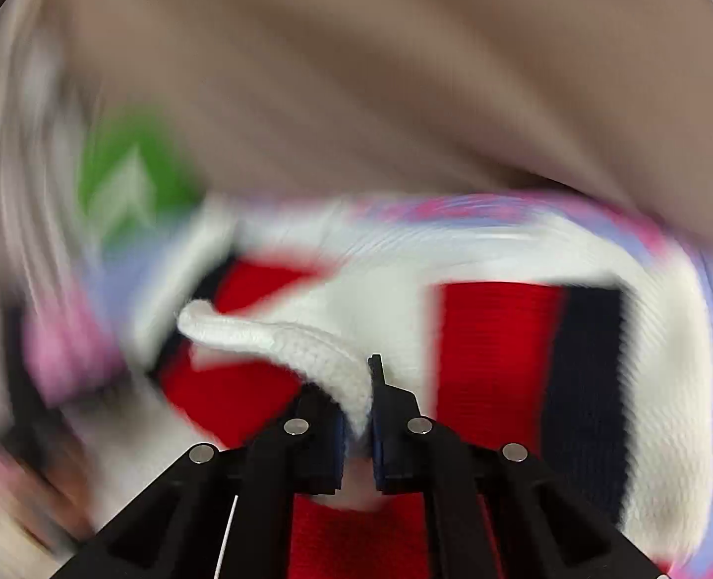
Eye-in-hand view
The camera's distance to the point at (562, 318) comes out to 5.4 inches.
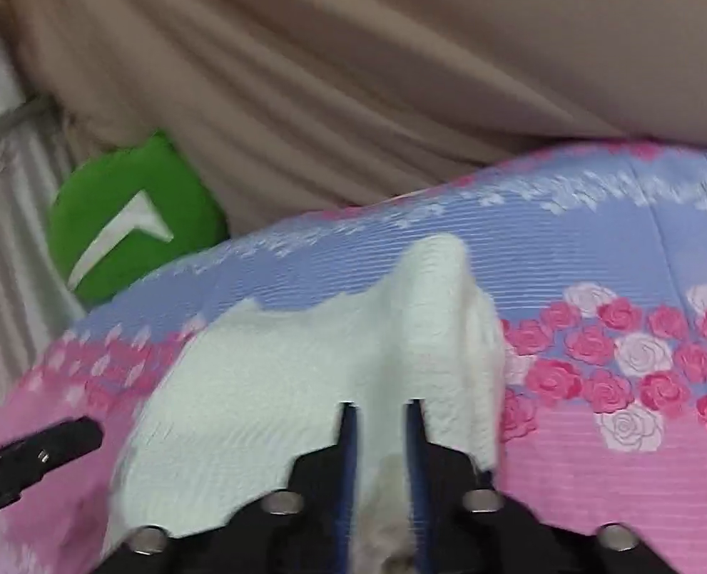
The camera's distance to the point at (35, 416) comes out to 17.3 inches.
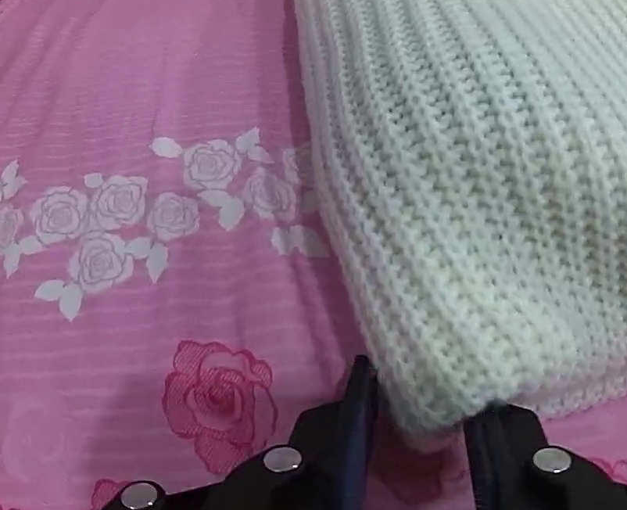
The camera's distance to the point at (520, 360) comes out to 3.7 inches.
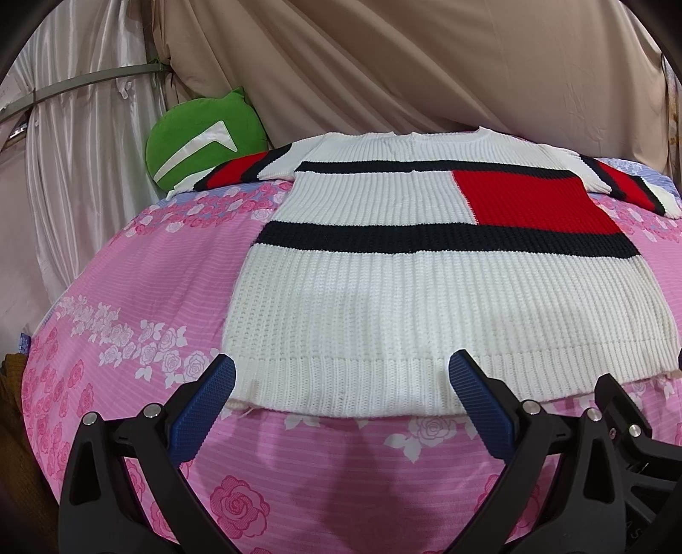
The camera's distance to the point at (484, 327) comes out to 5.0 inches.
